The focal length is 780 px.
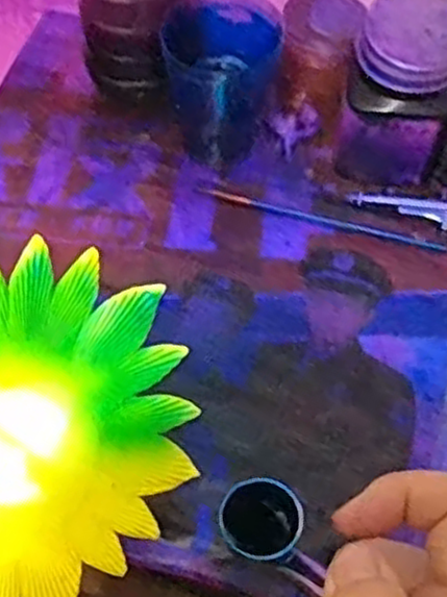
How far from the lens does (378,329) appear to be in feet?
1.585

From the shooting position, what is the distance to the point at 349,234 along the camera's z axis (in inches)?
20.41

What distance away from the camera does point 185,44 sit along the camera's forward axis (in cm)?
53.3

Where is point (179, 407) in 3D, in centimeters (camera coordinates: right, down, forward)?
(-2.0, 5.1, 35.8)

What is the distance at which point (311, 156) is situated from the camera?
0.558 meters

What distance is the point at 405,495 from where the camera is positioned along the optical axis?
8.83 inches

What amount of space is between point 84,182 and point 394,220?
0.205 meters

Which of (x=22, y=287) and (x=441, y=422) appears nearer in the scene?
(x=22, y=287)

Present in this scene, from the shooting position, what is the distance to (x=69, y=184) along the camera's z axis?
534mm

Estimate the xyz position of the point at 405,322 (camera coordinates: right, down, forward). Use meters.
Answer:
(0.109, 0.016, 0.486)

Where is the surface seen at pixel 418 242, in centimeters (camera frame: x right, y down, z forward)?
(12.2, -3.3, 51.8)

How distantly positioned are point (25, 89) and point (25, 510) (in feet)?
1.187

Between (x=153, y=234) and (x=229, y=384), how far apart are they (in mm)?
120

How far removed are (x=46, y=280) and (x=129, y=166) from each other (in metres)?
0.249

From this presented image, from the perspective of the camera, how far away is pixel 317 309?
0.490 meters

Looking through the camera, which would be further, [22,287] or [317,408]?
[317,408]

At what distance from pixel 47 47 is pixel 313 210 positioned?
0.232 m

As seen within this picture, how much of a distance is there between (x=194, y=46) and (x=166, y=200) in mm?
99

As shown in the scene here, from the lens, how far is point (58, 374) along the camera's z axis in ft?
1.073

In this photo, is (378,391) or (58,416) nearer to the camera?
(58,416)

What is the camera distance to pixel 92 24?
1.801 ft
